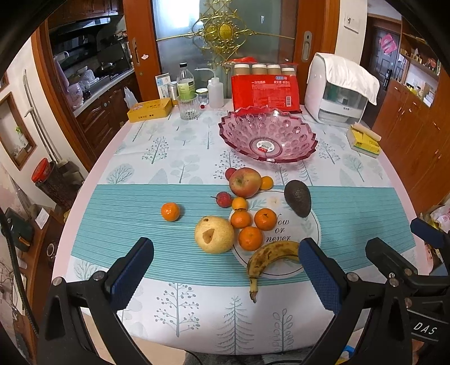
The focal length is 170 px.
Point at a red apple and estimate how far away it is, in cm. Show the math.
Position in the image: (244, 182)
Endpoints: (234, 193), (256, 171)
Size in the image = √((256 - 234)² + (193 - 171)²) = 31 px
Real size ≈ 6.6 cm
Distance = focal length × real size / size in the image = 170 × 6.6 / 31 = 36.2 cm
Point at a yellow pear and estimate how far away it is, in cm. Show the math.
Position in the image: (214, 234)
Endpoints: (194, 234), (234, 234)
Size in the image = 234 - 194 = 40 px
Real size ≈ 7.0 cm
Distance = focal length × real size / size in the image = 170 × 7.0 / 40 = 29.8 cm
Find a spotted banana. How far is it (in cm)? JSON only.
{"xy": [269, 259], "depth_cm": 27.8}
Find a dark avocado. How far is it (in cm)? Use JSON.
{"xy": [298, 198], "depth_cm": 33.3}
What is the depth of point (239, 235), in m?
0.31
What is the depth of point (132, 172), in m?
0.45
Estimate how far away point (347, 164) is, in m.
0.46
